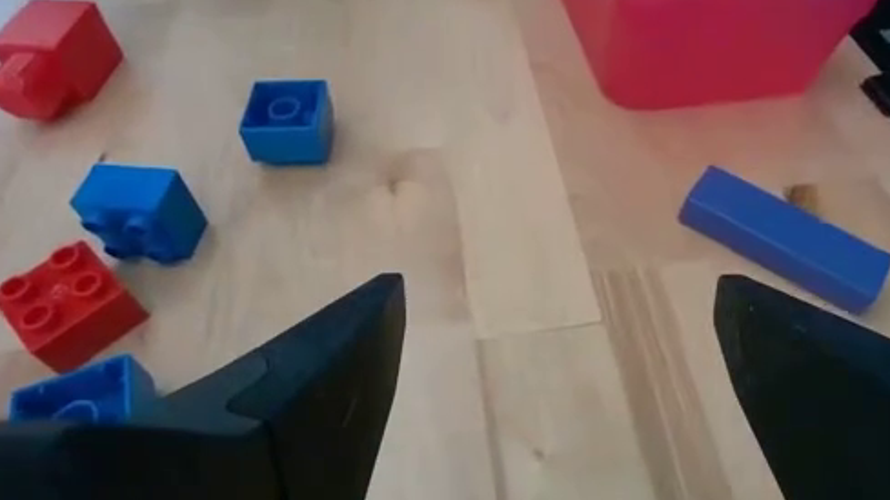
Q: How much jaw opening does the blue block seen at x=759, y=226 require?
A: 2.7 cm
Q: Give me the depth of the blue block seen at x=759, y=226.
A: 22.6 cm
